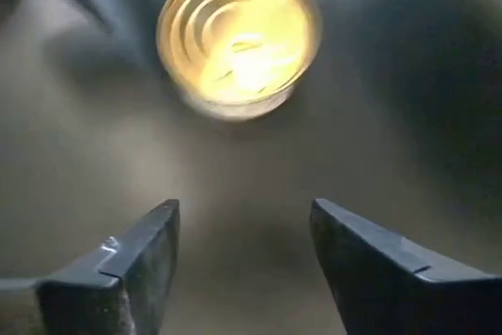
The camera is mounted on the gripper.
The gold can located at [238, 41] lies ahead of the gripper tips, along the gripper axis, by 7.8 centimeters.
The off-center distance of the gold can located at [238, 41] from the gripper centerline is 0.4 centimeters left.
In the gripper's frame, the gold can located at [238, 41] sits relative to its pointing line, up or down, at 6.0 centimeters up.
